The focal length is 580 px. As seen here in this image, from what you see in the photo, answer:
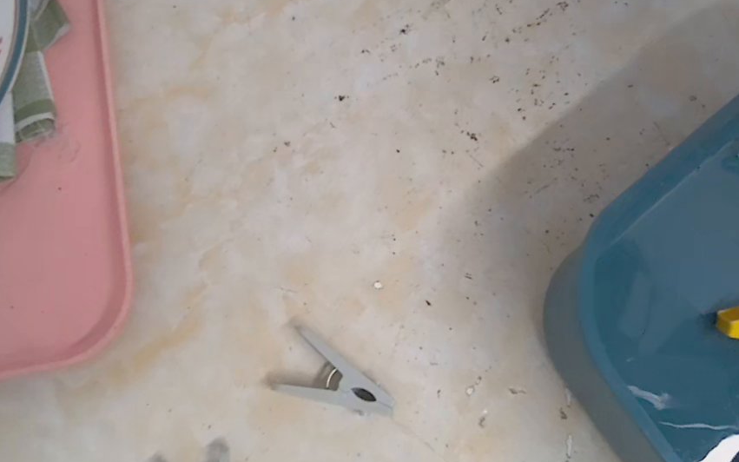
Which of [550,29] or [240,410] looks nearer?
[240,410]

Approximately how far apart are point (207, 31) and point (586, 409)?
255 mm

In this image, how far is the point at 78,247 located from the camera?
0.866 feet

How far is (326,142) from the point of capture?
295mm

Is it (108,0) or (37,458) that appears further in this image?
(108,0)

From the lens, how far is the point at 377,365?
272 millimetres

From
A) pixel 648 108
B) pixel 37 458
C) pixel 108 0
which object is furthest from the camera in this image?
pixel 648 108

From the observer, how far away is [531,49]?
0.325m

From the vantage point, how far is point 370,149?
0.977ft

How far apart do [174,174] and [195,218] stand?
0.024m

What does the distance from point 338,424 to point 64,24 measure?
0.228 meters

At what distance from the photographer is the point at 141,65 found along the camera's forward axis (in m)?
0.292

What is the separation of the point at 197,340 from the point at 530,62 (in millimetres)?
219

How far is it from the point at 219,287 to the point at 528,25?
8.30 inches

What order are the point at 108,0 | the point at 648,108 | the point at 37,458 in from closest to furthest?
the point at 37,458 < the point at 108,0 < the point at 648,108

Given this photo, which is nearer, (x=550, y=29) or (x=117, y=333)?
(x=117, y=333)

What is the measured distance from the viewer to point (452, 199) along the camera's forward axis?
0.297 m

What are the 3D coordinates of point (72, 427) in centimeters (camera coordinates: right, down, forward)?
(-13.3, 8.2, 24.7)

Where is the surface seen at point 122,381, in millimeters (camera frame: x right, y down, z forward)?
(-113, 65, 254)

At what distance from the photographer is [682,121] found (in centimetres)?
32.6

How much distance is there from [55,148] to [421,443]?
0.218 meters

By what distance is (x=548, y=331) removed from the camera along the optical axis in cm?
27.5

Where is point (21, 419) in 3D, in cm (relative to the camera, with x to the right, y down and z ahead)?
(-15.5, 7.9, 24.4)
